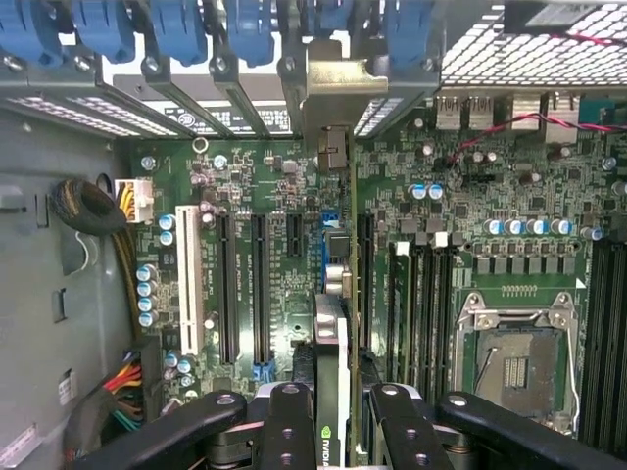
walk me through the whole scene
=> The camera looks into an open computer case with a green motherboard filling most of the view. A black gripper at the bottom is around an NVIDIA-branded card standing upright near the middle. Blue plastic clips line the top left, a CPU socket is at the lower right, and cables run down the left side.
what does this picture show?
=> A black robot gripper at an NVIDIA-branded card inside an open desktop computer case.
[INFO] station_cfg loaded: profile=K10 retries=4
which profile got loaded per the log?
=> The loaded profile is K10.
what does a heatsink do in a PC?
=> Draws heat away from components
For this image, determine the depth of pixel 209,200. [centimeters] Return JSON.
=> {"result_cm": 22.4}
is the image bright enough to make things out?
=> Yes, well lit
